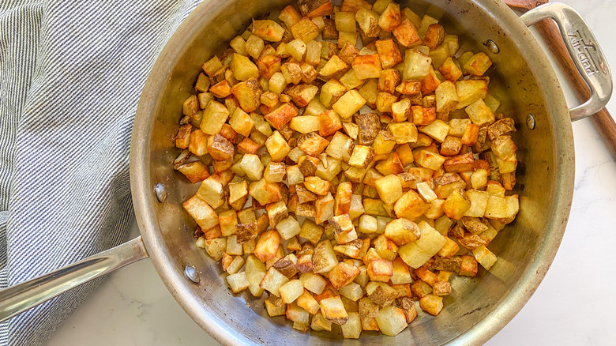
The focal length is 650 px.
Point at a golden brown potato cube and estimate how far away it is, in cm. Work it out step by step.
Pixel: (402, 231)
Edge pixels: (385, 230), (420, 233)
Apparent size = sqrt((420 - 385)^2 + (233 - 230)^2) = 35 px
Real size ≈ 2.6 cm
Distance from the camera = focal length * real size / apparent size = 650 * 2.6 / 35 = 48.3 cm
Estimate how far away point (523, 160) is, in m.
0.496
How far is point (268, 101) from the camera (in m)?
0.491
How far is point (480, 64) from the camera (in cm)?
48.9
